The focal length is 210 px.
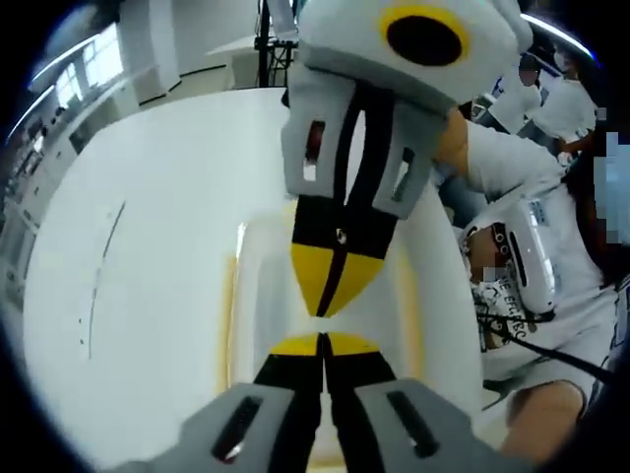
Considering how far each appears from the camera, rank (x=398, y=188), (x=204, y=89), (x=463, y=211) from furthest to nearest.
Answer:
(x=204, y=89) > (x=463, y=211) > (x=398, y=188)

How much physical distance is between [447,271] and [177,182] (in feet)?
1.41

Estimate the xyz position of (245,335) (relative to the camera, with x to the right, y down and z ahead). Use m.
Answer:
(-0.075, 0.100, 0.182)

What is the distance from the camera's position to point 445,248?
25.8 cm

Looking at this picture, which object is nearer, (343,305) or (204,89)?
(343,305)

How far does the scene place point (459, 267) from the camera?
0.24 metres

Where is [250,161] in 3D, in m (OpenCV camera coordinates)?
(-0.113, -0.121, 0.308)

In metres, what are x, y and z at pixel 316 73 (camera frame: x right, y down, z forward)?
(-0.002, -0.071, 0.071)

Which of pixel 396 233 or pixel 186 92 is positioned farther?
pixel 186 92

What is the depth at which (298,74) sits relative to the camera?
0.234ft

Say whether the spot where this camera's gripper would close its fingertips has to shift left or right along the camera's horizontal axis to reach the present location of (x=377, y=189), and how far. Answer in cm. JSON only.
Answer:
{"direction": "right", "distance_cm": 3.0}

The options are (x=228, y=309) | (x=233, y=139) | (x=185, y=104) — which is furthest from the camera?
(x=185, y=104)

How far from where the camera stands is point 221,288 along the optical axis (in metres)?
0.20

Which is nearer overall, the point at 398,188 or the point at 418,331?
the point at 398,188

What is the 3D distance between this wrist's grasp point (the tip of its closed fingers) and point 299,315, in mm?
83

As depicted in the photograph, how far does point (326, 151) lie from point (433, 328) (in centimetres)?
22.6

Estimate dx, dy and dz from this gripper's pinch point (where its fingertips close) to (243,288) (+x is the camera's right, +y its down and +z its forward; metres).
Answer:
(-0.079, 0.005, 0.083)

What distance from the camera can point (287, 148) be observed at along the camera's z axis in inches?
3.37

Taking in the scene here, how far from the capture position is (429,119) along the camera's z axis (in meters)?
0.08

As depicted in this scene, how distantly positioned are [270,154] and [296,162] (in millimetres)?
264

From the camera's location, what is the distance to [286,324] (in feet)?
0.63

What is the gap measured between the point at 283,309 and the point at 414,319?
14.7 centimetres

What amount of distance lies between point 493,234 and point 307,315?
0.32 m

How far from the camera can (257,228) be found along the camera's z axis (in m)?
0.25

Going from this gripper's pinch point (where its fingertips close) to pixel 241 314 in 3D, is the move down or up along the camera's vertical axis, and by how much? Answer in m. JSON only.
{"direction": "down", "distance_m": 0.031}

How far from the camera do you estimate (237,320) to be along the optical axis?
7.42 inches

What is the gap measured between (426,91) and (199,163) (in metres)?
0.35
